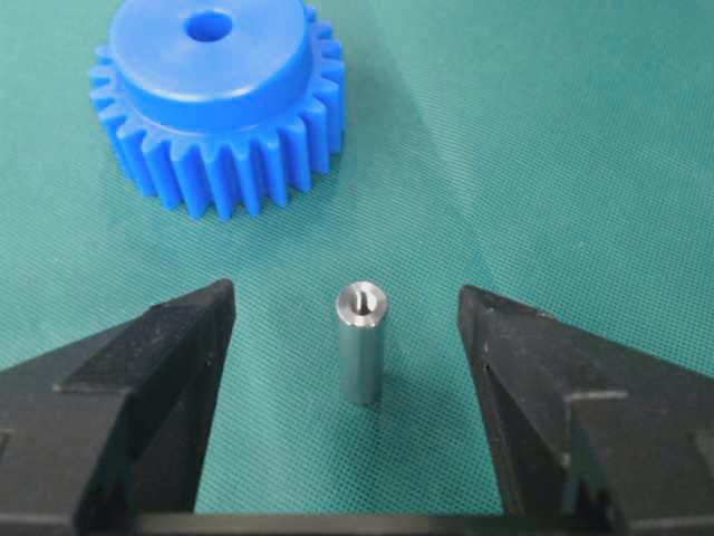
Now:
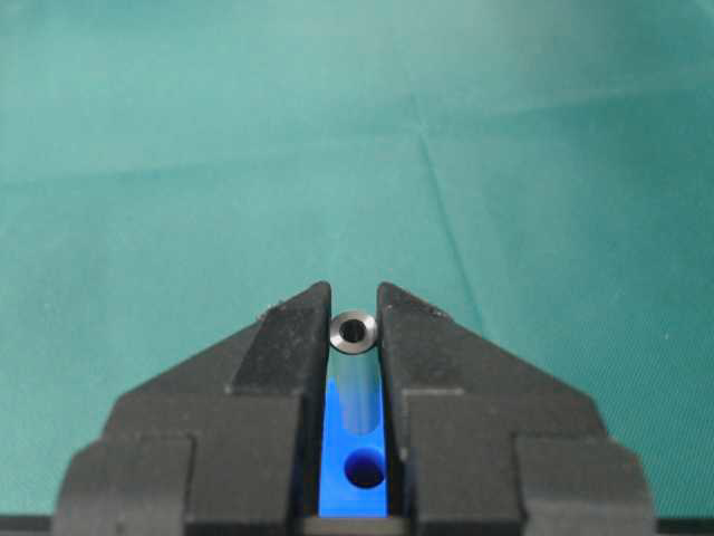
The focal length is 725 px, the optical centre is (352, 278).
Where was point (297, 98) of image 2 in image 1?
out of view
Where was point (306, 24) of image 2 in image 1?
out of view
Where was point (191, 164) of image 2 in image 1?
out of view
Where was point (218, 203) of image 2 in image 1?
out of view
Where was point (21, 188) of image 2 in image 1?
out of view
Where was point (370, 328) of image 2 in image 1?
moved
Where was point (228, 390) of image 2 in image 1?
on the gripper
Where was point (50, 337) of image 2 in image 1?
out of view
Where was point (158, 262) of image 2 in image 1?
out of view
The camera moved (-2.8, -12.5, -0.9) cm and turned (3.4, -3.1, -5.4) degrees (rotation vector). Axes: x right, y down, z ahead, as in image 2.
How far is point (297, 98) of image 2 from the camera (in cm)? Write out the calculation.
Same point in image 1: out of view, so can't triangulate
Depth by eye ≈ 38.3 cm
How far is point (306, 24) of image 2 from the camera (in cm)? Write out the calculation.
Same point in image 1: out of view, so can't triangulate
Depth by eye ≈ 41.7 cm
